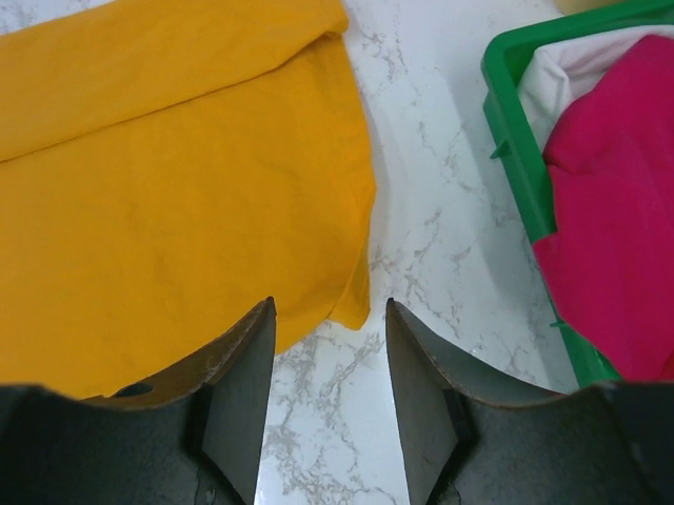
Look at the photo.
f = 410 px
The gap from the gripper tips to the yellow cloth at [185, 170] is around 0.222 metres.
